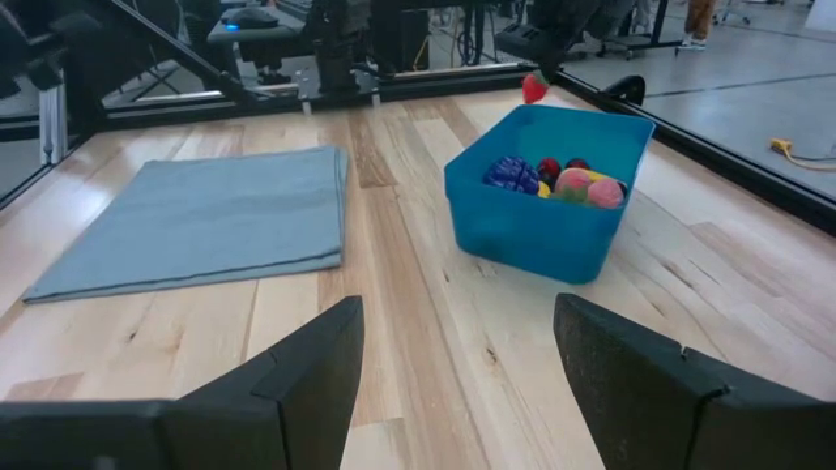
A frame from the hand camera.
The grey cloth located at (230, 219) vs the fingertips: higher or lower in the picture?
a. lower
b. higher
b
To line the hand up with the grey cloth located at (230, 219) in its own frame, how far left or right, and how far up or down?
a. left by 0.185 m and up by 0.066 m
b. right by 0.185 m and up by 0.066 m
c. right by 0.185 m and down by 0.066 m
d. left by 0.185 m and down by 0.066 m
d
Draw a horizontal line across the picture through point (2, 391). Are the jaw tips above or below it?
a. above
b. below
a
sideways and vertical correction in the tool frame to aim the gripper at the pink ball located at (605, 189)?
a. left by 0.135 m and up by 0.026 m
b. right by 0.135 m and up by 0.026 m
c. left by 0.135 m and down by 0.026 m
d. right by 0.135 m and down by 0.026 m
d
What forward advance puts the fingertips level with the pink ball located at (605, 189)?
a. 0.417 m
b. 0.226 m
b
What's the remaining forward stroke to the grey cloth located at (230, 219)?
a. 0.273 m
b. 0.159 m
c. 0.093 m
a
